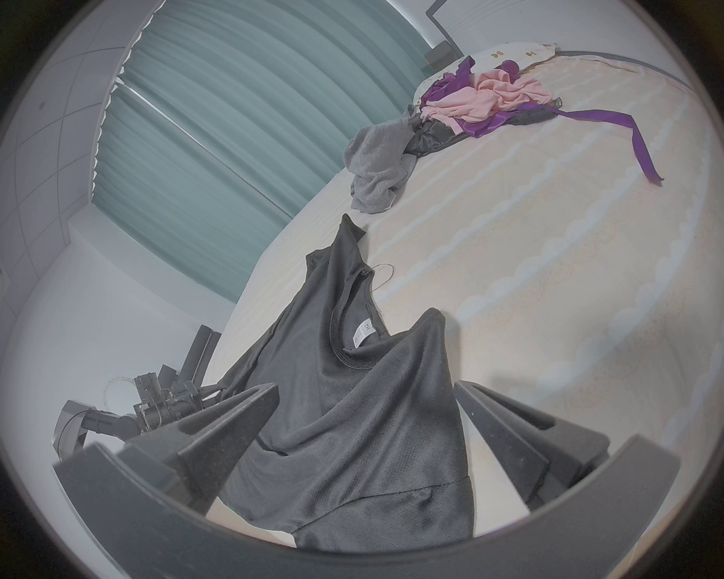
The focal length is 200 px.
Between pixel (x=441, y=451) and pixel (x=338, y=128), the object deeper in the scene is pixel (x=338, y=128).
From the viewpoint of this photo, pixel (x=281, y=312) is 40.5 centimeters away.
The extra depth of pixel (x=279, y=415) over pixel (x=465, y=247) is 5.0 centimeters.
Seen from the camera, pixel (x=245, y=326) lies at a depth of 62.0 centimeters.
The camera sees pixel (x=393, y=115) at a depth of 108.0 centimeters.
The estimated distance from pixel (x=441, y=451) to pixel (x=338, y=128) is 163.9 centimeters.
